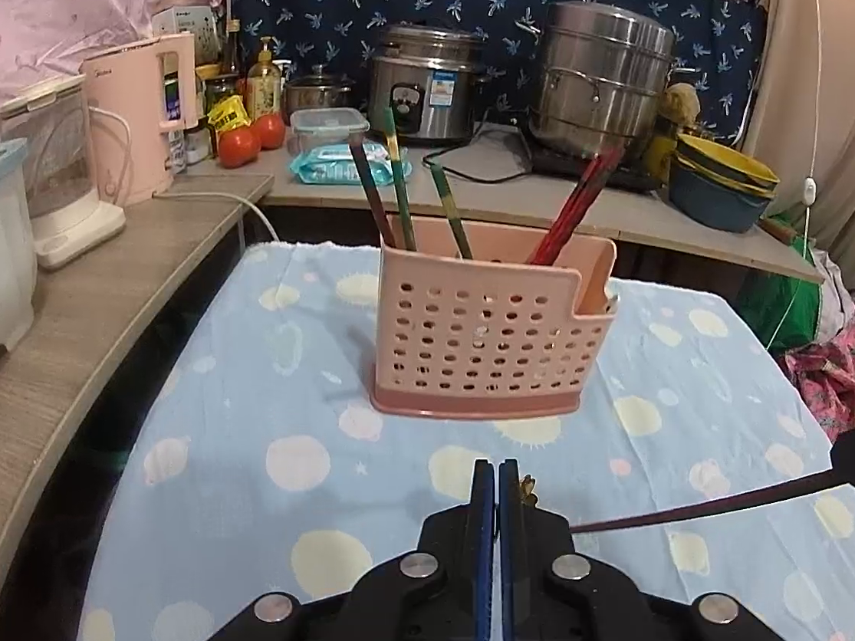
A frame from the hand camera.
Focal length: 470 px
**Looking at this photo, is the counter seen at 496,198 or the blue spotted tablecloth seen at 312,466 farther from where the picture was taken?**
counter

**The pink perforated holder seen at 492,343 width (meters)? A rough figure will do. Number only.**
0.18

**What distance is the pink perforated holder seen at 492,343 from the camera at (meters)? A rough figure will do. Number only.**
0.35

